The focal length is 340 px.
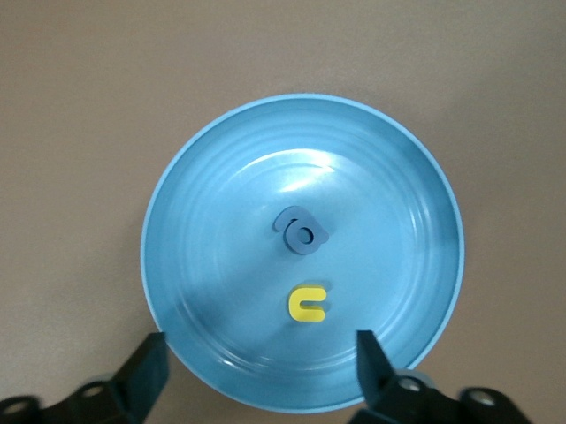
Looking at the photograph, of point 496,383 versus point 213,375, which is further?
point 496,383

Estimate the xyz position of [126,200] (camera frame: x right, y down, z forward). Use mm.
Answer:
(-104, -8, 225)

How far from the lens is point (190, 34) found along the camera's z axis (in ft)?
0.714

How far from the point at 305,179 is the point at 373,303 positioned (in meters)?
0.095

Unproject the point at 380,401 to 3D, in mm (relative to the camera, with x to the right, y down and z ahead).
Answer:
(28, 55, 98)

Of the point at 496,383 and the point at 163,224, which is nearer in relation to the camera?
the point at 163,224

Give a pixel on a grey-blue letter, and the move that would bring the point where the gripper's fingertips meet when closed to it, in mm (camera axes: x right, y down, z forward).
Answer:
(301, 231), offset (21, -48, 59)

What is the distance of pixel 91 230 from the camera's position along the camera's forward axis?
225 millimetres

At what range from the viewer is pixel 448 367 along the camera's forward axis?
0.798 feet

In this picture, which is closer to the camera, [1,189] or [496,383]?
[1,189]

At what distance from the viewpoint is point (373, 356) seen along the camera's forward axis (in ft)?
0.410

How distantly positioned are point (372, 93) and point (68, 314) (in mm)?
253

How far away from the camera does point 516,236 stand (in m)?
0.237

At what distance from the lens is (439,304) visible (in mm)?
217

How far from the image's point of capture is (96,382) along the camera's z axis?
0.108 m

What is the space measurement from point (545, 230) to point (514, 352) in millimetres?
90

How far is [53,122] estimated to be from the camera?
219 mm

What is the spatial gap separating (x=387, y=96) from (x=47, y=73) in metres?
0.220
